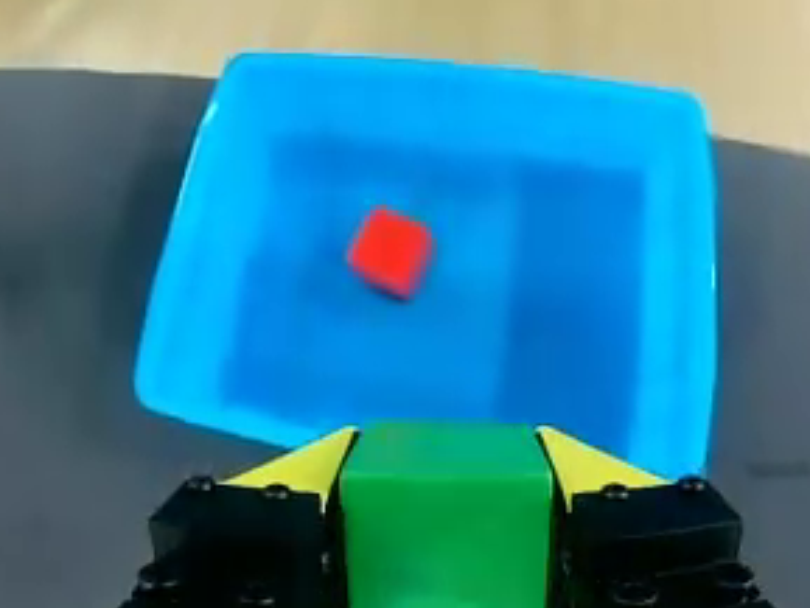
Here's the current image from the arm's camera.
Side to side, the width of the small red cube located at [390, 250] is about 35mm.
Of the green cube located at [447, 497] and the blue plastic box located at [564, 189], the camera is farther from the blue plastic box.
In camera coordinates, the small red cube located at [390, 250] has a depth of 268mm.
